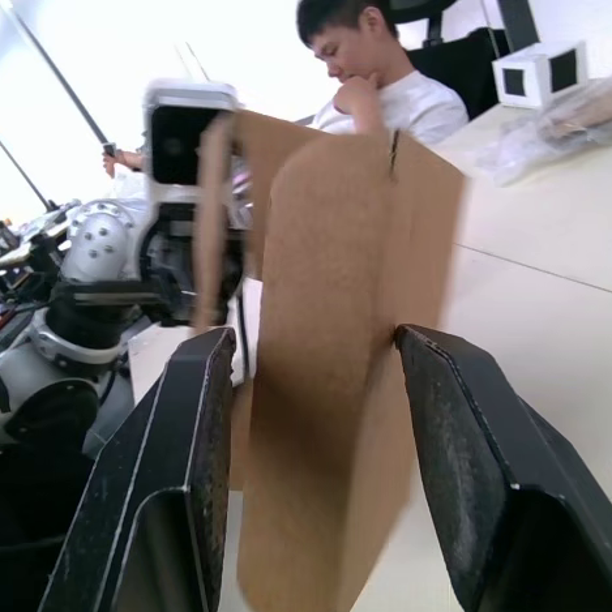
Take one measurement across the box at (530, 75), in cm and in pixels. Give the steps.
Actual size ≈ 12.9 cm
Endpoints: (494, 79), (587, 71)
Size in the image = √((587 − 494)² + (79 − 71)²) = 93 px
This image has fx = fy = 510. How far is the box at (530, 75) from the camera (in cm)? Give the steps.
Depth = focal length × actual size ÷ size in the image = 510 × 12.9 ÷ 93 = 70.7 cm
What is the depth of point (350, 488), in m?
0.094
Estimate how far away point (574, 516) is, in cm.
5.8
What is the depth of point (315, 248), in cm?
9.5
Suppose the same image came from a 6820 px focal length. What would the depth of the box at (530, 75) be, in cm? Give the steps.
Depth = focal length × actual size ÷ size in the image = 6820 × 12.9 ÷ 93 = 946.0 cm
